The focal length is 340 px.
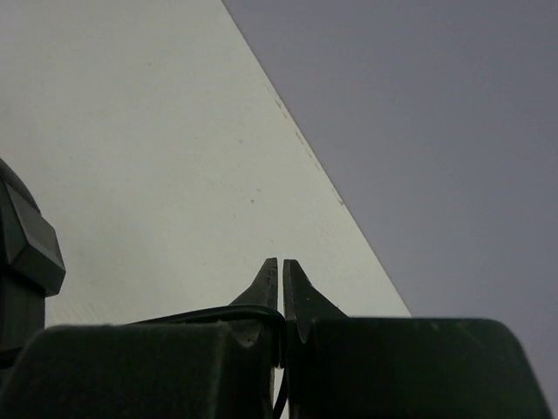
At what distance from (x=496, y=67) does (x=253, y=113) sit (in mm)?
385

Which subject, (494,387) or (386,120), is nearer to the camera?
(494,387)

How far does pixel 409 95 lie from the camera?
1.816 ft

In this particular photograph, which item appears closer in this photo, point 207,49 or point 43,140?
point 43,140

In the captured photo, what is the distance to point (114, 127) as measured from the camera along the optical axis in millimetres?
446

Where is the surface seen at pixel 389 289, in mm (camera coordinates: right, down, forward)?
(213, 156, 688)

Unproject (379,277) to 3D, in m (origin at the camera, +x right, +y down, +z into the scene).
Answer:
(0.193, 0.130, 0.684)

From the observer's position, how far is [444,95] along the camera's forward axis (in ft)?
1.721

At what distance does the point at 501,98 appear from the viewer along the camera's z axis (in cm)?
48.2

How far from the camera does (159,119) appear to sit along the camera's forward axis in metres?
0.496

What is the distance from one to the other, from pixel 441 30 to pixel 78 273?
573mm

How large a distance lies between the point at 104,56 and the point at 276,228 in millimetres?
353

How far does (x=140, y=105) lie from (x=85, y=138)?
9.9cm

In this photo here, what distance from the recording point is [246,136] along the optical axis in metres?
0.593

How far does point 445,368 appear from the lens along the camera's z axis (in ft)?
0.102

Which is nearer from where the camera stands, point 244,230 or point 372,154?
point 244,230

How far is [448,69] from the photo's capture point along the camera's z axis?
0.508m
